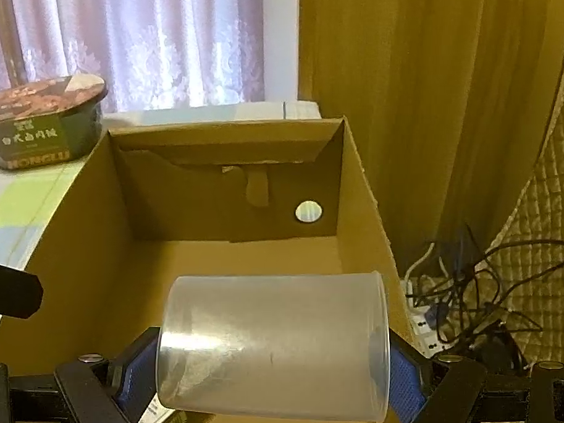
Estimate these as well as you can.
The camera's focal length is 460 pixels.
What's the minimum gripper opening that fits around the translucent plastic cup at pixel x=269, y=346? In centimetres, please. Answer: roughly 4.2 centimetres
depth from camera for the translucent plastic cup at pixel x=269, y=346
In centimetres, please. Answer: roughly 12.5 centimetres
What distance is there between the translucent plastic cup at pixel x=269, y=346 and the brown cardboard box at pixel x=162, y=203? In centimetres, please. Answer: roughly 33.4 centimetres
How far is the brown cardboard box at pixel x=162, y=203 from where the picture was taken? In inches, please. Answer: roughly 17.3 inches
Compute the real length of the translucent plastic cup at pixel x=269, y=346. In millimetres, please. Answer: roughly 65 millimetres
